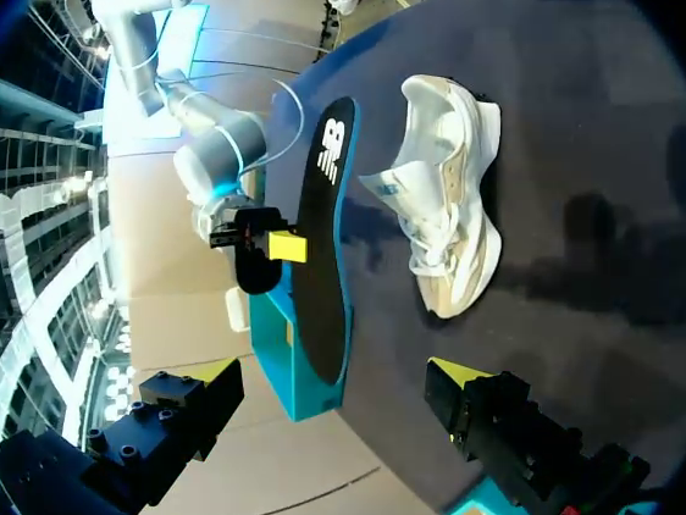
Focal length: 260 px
(1) What's the z-distance of the white shoe near column 449, row 199 from the camera? A rough figure will do.
Solution: 0.22 metres.
(2) How much farther into the scene does the point at column 242, row 81 lie than the black insole near column 319, row 247? A rough figure will do.
Solution: 1.46 metres.
(3) how far away is the point at column 148, row 172 from the camera in this shot
A rough figure will do.
Solution: 1.65 metres.
(4) Would you say the point at column 156, row 121 or the point at column 358, row 370 is farther from the camera?
Solution: The point at column 156, row 121.
(5) Which is more close to camera, the point at column 452, row 300 or the point at column 294, row 359?
Solution: The point at column 452, row 300.
(6) From this vantage point, how far off is the point at column 258, row 60? A rough figure will do.
Solution: 1.64 metres.
(7) Roughly how far is the white shoe near column 449, row 199 from the point at column 242, row 81 in the actual scene? A rough figure will do.
Solution: 2.23 metres.
